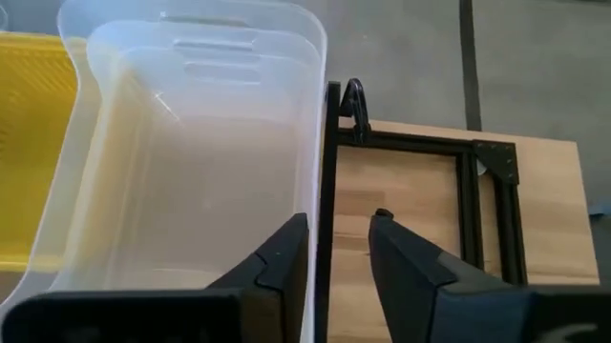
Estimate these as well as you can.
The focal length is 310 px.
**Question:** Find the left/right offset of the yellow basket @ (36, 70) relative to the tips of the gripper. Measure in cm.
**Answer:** left: 21.6 centimeters

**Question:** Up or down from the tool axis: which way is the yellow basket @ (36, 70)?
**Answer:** up

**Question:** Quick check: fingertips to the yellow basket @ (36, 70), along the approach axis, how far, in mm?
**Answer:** ~146 millimeters

